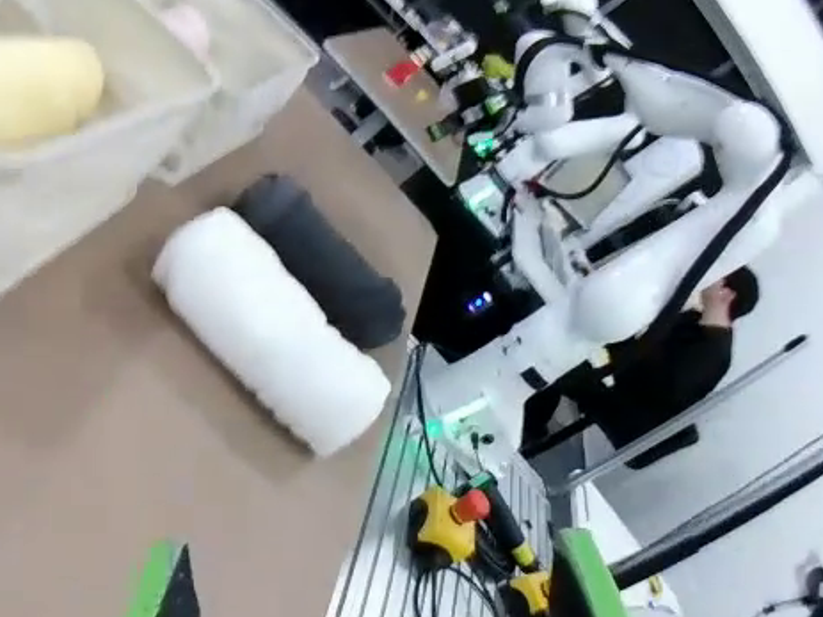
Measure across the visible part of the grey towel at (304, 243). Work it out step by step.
Actual span ≈ 20.5 cm
Edge pixels: (250, 188), (395, 336)
Span in pixels = sqrt((395 - 250)^2 + (336 - 188)^2) = 207 px
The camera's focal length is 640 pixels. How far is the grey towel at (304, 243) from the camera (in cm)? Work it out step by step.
Depth = focal length * actual span / span in pixels = 640 * 20.5 / 207 = 63.4 cm
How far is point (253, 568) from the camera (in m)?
0.411
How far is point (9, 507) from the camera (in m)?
0.304
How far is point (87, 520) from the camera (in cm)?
33.8
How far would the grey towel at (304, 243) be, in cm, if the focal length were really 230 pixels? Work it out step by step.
Depth = focal length * actual span / span in pixels = 230 * 20.5 / 207 = 22.8 cm
